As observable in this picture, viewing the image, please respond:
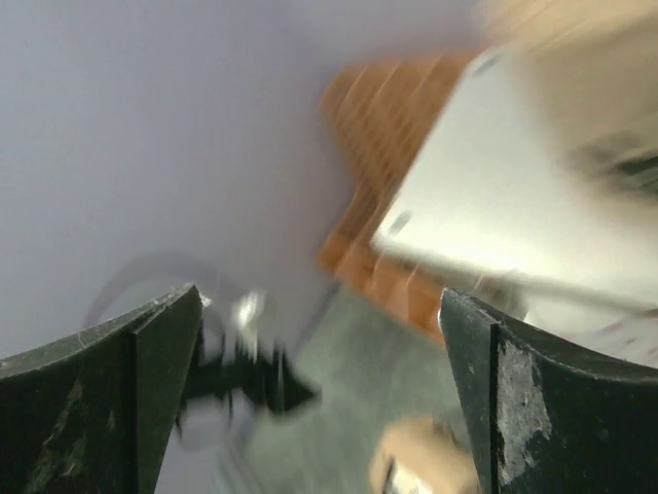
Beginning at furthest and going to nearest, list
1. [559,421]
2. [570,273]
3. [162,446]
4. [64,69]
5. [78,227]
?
[78,227] → [64,69] → [570,273] → [162,446] → [559,421]

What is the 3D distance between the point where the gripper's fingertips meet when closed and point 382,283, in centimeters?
56.4

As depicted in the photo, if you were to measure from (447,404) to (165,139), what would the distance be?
1.903ft

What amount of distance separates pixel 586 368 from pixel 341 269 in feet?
2.26

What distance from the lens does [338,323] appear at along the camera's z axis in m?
0.80

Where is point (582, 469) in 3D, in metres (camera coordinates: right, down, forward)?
(0.041, 0.038, 0.067)

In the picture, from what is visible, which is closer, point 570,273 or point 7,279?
point 570,273

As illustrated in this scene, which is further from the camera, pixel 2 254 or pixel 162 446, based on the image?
pixel 2 254

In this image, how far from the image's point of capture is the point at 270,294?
2.619 feet

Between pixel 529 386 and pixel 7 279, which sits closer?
pixel 529 386

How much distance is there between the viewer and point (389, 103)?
2.032ft

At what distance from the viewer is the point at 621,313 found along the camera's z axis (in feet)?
0.61

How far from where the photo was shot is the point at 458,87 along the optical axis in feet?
1.15

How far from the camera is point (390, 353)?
68.4 cm

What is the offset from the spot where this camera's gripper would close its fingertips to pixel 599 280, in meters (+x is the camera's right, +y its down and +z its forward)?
(0.131, 0.001, 0.046)

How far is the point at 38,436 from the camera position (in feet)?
0.23

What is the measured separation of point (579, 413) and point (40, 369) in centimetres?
9.4

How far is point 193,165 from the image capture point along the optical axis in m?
0.66

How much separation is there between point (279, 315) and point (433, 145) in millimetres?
573

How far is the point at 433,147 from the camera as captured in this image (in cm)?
33.1

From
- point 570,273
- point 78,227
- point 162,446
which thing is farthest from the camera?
point 78,227

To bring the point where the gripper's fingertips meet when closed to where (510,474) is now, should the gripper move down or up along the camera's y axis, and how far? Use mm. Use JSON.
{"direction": "down", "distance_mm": 36}

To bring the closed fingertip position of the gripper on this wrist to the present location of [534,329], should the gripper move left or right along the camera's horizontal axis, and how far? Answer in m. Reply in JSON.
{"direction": "right", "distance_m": 0.052}

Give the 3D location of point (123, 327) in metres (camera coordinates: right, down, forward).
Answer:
(-0.056, 0.022, 0.105)

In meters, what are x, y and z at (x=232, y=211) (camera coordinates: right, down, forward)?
(-0.184, -0.058, 0.716)

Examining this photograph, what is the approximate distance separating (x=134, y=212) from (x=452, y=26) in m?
0.53

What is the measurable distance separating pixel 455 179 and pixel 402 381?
1.427 feet
